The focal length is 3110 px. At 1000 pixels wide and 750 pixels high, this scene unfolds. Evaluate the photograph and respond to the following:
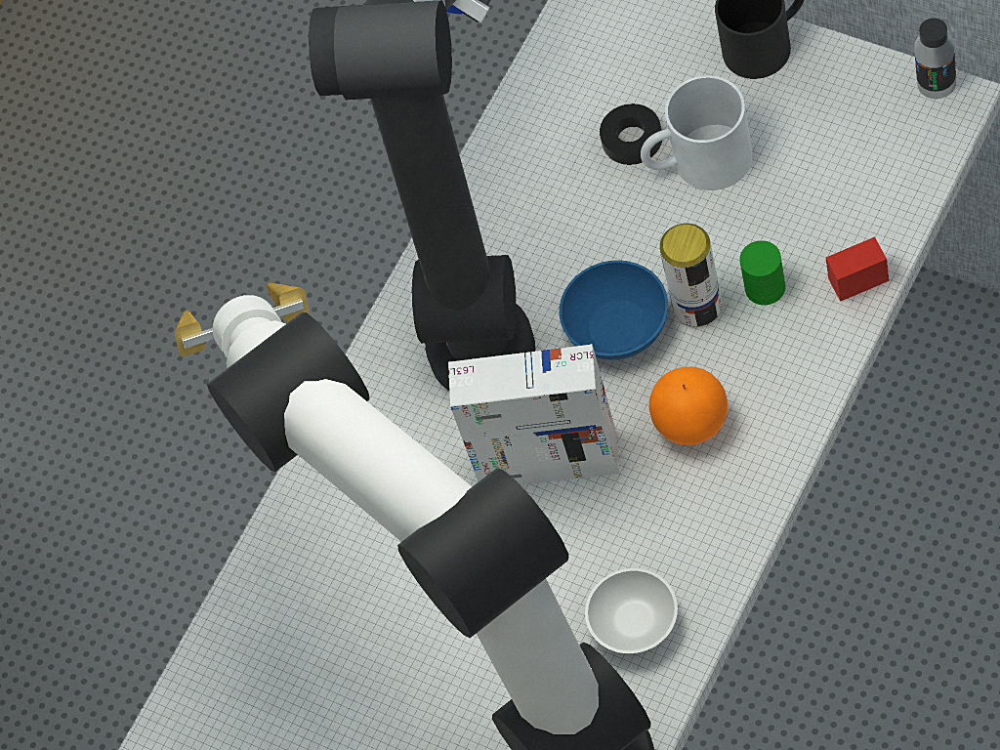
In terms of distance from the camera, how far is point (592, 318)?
334.5 centimetres

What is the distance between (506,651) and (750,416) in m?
0.543

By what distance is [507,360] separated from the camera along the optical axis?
3123 mm

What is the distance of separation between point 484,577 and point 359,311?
159.0 cm

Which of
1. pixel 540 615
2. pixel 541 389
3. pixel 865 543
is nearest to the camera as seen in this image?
pixel 540 615

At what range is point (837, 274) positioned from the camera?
3.274 metres

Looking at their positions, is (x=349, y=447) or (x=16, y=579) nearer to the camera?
(x=349, y=447)

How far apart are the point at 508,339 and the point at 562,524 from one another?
201 millimetres

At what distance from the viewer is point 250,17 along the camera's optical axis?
455.7 centimetres

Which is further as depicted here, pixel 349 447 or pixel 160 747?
pixel 160 747

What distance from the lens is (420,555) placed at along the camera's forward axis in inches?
107.54

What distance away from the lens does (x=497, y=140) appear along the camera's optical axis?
11.415ft

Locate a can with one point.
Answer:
(690, 274)

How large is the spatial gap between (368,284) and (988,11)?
1081 mm

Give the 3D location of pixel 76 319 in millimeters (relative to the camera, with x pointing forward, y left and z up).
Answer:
(4353, 592, 77)

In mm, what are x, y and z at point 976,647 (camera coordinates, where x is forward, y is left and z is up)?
(3906, -598, -343)

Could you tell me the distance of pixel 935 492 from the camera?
401.7 cm

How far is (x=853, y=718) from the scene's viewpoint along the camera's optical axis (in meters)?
3.887

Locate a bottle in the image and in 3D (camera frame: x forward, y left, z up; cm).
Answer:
(935,60), at (335.0, -46.8, 33.9)
